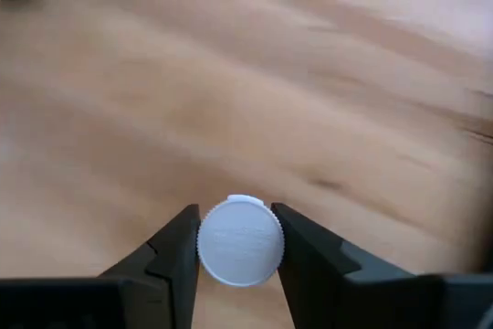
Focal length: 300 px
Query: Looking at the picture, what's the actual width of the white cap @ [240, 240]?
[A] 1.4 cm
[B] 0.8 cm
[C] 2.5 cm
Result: C
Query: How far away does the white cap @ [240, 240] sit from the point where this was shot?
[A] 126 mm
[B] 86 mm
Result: B
